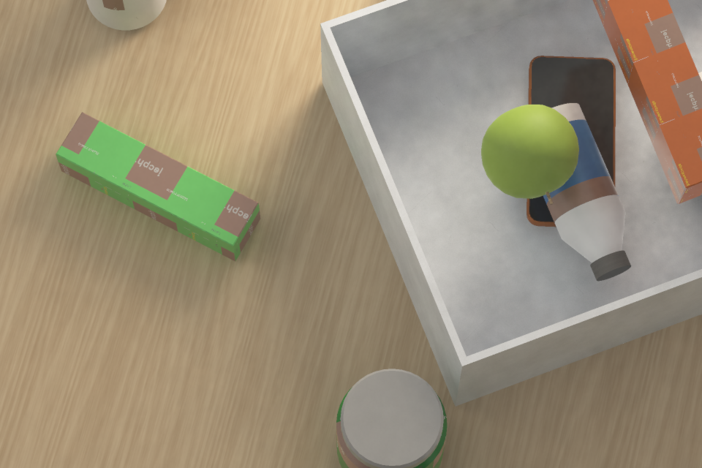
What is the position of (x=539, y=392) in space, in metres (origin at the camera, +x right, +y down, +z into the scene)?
(0.151, 0.127, 1.847)

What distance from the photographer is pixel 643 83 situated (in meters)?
1.75

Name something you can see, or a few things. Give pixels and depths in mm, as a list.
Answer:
- jar (391,423): 1740 mm
- bottle (590,205): 1827 mm

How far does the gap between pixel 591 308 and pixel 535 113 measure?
0.596 ft

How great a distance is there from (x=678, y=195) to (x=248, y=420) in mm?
384

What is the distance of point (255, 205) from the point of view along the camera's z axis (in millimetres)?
1854

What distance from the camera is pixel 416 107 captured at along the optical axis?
1922 millimetres

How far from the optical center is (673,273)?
1.88 meters

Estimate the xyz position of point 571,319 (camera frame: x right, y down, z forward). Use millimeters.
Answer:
(166, 64, 1741)

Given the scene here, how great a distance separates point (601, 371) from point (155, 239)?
0.38 meters

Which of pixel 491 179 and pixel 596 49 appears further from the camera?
pixel 596 49

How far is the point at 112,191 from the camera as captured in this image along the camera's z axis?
1883mm

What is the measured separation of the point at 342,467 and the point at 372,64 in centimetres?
34.4

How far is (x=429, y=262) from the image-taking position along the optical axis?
187.9cm

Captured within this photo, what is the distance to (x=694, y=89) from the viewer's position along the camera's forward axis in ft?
5.74

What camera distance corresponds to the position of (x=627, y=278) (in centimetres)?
187.4
